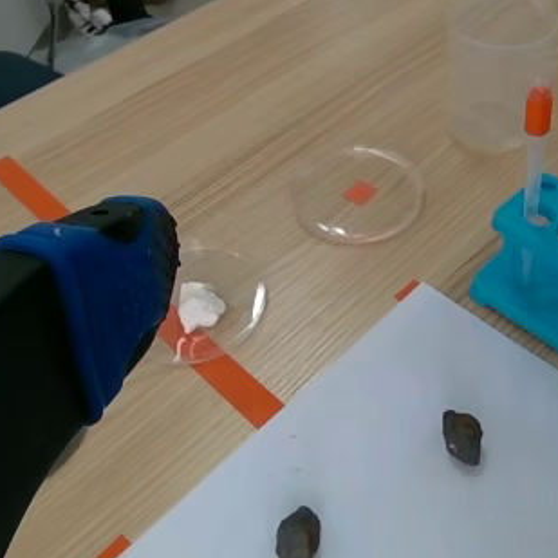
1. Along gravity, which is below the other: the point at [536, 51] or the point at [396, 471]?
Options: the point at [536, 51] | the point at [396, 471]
the point at [396, 471]
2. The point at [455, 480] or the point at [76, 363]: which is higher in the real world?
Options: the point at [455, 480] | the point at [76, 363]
the point at [76, 363]
